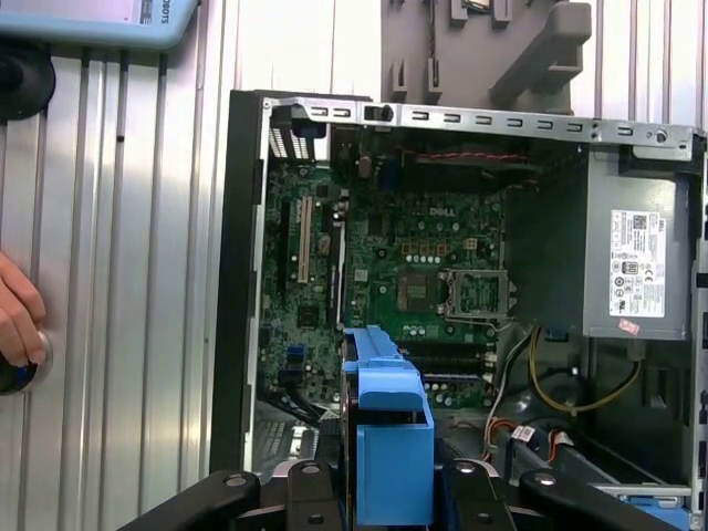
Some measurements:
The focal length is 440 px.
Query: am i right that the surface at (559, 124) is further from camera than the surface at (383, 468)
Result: Yes.
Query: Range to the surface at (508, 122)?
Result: 30.1 centimeters.
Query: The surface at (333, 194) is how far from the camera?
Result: 45.0 centimeters.
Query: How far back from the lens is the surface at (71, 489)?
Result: 44.6 centimeters.
